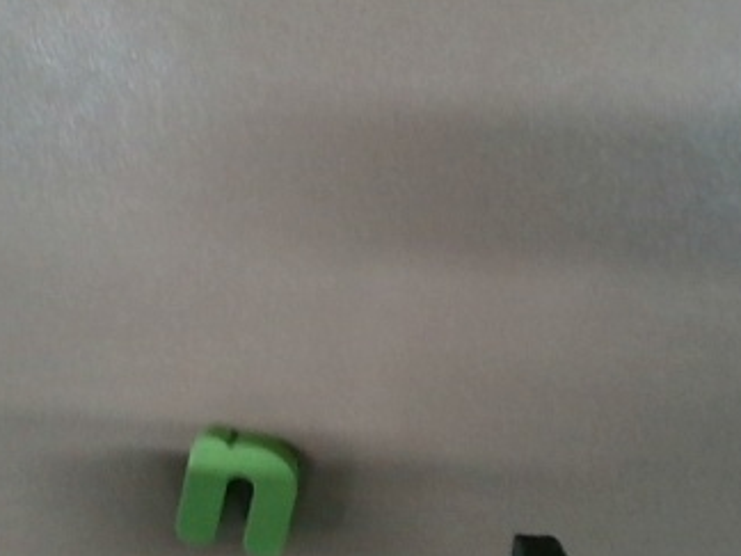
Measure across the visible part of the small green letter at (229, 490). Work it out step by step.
Real span ≈ 2.3 cm
Endpoints: (183, 480), (293, 505)
Span in pixels = √((293 − 183)² + (505 − 480)²) = 113 px
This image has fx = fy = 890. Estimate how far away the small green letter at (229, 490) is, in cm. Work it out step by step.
Depth = focal length × real span / span in pixels = 890 × 2.3 / 113 = 18.1 cm
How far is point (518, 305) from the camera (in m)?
0.185
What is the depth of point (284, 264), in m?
0.185
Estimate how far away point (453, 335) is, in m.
0.186
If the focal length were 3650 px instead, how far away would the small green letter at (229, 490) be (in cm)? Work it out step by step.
Depth = focal length × real span / span in pixels = 3650 × 2.3 / 113 = 74.3 cm
